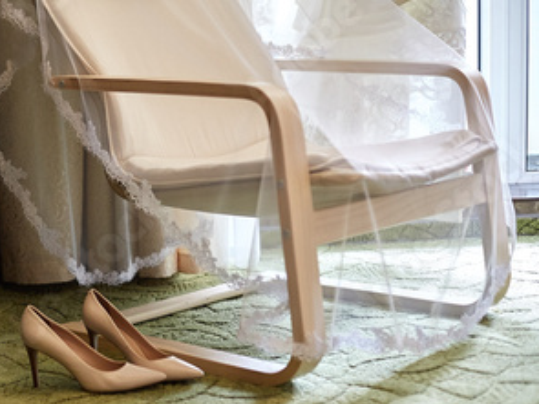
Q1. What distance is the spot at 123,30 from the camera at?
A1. 256 centimeters

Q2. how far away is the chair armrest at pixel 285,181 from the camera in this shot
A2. 207 centimeters

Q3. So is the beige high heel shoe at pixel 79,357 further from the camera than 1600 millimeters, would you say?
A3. Yes

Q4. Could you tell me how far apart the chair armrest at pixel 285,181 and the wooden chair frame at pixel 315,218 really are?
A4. 8 centimeters

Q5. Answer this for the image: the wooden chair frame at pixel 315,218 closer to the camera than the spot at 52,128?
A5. Yes

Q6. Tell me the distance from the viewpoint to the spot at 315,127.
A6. 232 centimeters

